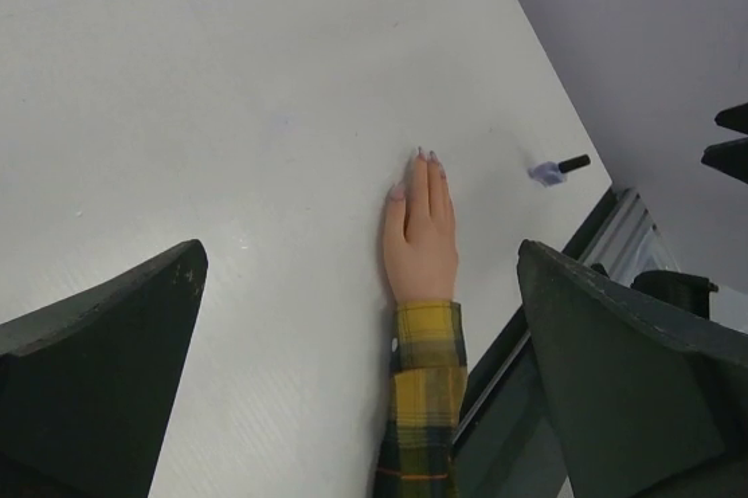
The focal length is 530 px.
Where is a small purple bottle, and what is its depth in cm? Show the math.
Pixel: (548, 175)
Opposite edges: (532, 178), (588, 164)
Apparent size = √((588 - 532)² + (178 - 164)²) = 58 px
Real size ≈ 7.0 cm
Depth = focal length · real size / apparent size = 530 · 7.0 / 58 = 64.0 cm
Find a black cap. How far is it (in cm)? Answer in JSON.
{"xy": [575, 163], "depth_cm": 66.0}
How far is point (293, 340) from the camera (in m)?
0.412
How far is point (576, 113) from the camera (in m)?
0.797
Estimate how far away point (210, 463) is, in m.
0.351
